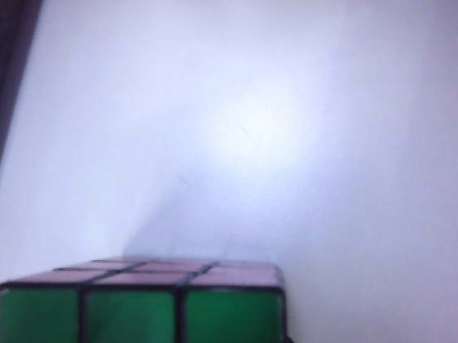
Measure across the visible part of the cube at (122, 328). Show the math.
Real size ~ 1.8 cm
Edges: (86, 327), (176, 331)
Size in pixels = sqrt((176 - 86)**2 + (331 - 327)**2) = 90 px
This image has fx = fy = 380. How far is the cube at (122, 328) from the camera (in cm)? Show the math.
Distance from the camera = focal length * real size / size in pixels = 380 * 1.8 / 90 = 7.6 cm
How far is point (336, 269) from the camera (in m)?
0.12
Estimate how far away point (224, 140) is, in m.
0.13
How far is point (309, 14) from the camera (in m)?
0.13
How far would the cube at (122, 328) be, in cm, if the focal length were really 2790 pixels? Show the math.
Distance from the camera = focal length * real size / size in pixels = 2790 * 1.8 / 90 = 55.8 cm
